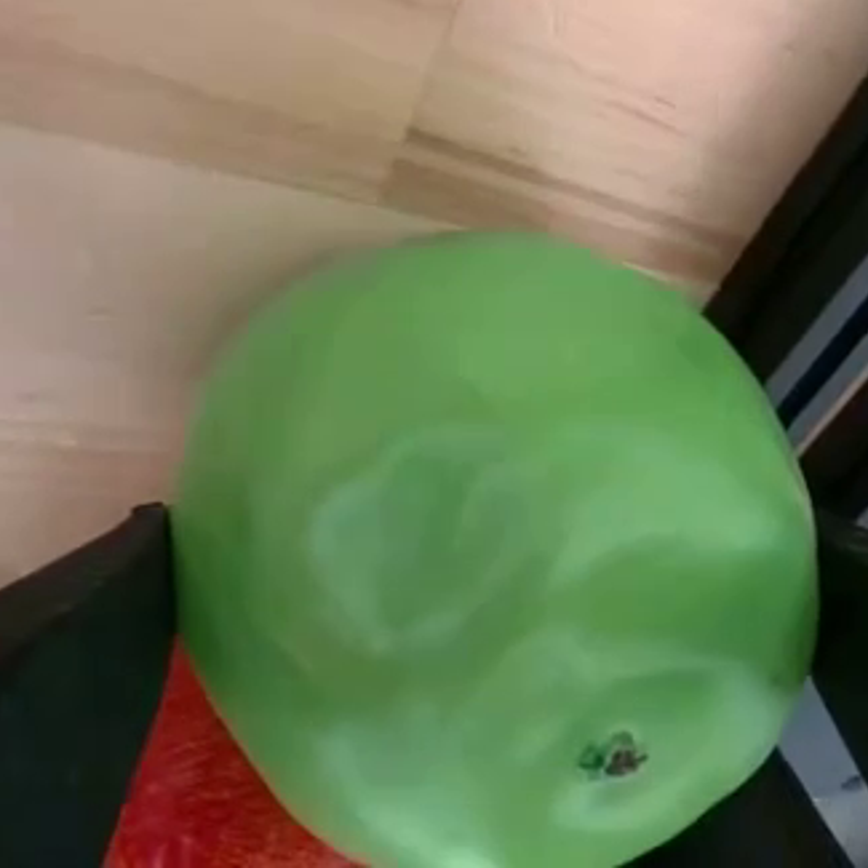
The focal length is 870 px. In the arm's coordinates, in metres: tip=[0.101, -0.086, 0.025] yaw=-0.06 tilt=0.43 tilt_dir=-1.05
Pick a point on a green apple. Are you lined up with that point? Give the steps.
Green apple: at (500, 548)
Going straight down, the gripper lands at: (414, 337)
Offset right in the image ~ -0.009 m, after correcting for the viewing angle (in raw pixels, the point is right of the landing spot)
Offset up in the image ~ 0.026 m, after correcting for the viewing angle (in raw pixels, the point is below the landing spot)
Image right, in the arm's axes = (cos(yaw), sin(yaw)) = (cos(-0.06), sin(-0.06)) = (0.998, -0.060)
Image up, in the arm's axes = (-sin(yaw), cos(yaw)) = (0.060, 0.998)
Move = offset right * image right + offset up * image up = -0.009 * (0.998, -0.060) + 0.026 * (0.060, 0.998) = (-0.007, 0.026) m
New position = tip + move = (0.101, -0.086) + (-0.007, 0.026) = (0.094, -0.060) m
Distance to move = sqrt((-0.007)**2 + 0.026**2) = 0.027 m
Lined up (within 0.02 m)? 0.027 >= 0.02, so no
